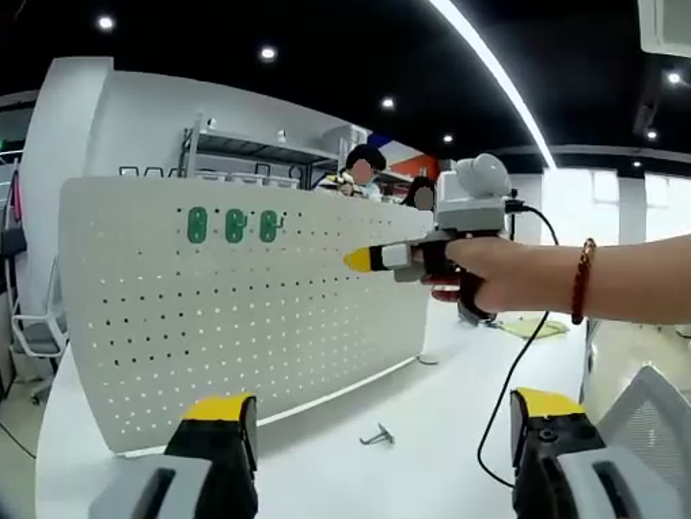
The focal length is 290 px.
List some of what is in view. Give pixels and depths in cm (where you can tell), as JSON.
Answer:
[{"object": "small grey loose hook", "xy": [379, 436], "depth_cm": 38.3}, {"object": "white pegboard", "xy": [249, 317], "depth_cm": 38.7}, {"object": "black cable", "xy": [505, 385]}]

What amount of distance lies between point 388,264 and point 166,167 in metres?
2.696

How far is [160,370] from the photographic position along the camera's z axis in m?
0.300

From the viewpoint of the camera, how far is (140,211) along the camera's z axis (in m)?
0.274

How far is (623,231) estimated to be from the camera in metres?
3.503

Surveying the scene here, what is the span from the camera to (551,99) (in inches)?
105.52

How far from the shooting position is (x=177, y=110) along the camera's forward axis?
215.0 cm

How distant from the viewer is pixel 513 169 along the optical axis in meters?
4.986

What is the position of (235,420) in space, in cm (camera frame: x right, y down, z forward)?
(-4.1, 5.6, 8.5)

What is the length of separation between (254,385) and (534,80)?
3918 millimetres

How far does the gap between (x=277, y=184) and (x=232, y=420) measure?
248.3 centimetres

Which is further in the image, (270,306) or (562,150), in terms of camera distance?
(562,150)

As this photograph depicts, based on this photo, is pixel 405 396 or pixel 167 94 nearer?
pixel 405 396

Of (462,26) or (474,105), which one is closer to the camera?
(462,26)

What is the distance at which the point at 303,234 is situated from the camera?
43.7 centimetres

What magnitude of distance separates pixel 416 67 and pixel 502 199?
3.365 meters

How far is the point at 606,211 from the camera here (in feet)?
12.414

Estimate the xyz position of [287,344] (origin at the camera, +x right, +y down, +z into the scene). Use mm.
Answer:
(-94, 133, 434)
